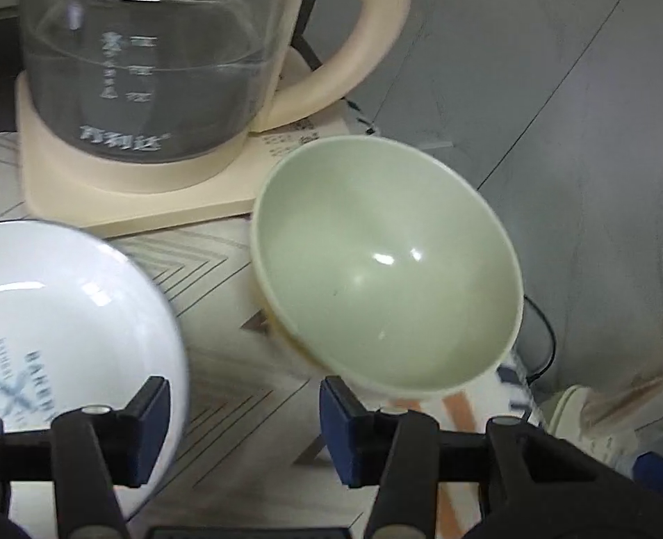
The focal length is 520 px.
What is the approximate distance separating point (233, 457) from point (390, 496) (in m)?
0.190

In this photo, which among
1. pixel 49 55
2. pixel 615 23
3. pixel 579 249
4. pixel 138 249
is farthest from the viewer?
pixel 579 249

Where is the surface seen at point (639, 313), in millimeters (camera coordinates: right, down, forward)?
(531, 74, 768)

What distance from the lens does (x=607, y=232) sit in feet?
2.627

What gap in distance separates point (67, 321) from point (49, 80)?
12.5cm

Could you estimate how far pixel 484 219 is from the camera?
0.293m

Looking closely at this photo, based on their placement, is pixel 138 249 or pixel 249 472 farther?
pixel 138 249

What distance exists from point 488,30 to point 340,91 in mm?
414

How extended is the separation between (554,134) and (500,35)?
294mm

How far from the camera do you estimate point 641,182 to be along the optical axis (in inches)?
28.28

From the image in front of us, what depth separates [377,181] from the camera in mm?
303

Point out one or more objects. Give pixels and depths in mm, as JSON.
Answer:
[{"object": "pale green bowl", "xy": [392, 267], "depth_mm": 322}, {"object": "patterned cloth", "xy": [246, 357], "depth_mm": 276}]

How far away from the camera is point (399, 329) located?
311 millimetres

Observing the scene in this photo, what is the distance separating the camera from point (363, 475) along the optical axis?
0.107 m

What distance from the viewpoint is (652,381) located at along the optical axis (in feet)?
1.758

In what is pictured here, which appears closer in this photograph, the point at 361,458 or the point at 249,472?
the point at 361,458

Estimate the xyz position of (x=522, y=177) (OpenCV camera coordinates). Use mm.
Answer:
(371, -173, 935)

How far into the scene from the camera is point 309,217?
29.6cm
